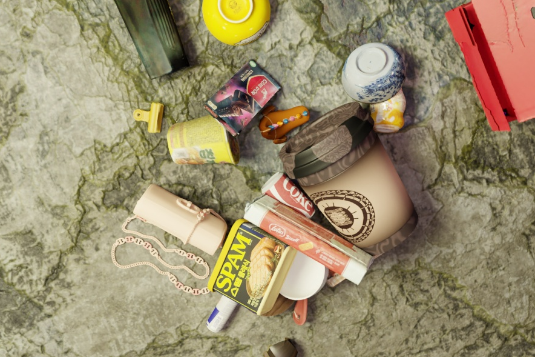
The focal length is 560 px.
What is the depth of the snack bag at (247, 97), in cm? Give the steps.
Endpoints: (266, 72), (219, 121)
True size ≈ 11.6 cm
Apparent size = sqrt((266 - 219)^2 + (121 - 72)^2) = 68 px
Distance = focal length * true size / apparent size = 560 * 11.6 / 68 = 95.5 cm
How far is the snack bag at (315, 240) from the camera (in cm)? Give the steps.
Endpoints: (250, 202), (366, 272)
True size ≈ 22.7 cm
Apparent size = sqrt((366 - 250)^2 + (272 - 202)^2) = 135 px
Distance = focal length * true size / apparent size = 560 * 22.7 / 135 = 94.2 cm
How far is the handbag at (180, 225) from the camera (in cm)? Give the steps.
Endpoints: (124, 221), (214, 254)
True size ≈ 16.7 cm
Apparent size = sqrt((214 - 124)^2 + (254 - 221)^2) = 96 px
Distance = focal length * true size / apparent size = 560 * 16.7 / 96 = 97.4 cm
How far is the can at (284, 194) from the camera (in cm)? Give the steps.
Endpoints: (263, 184), (315, 210)
True size ≈ 10.4 cm
Apparent size = sqrt((315 - 263)^2 + (210 - 184)^2) = 58 px
Distance = focal length * true size / apparent size = 560 * 10.4 / 58 = 100.4 cm
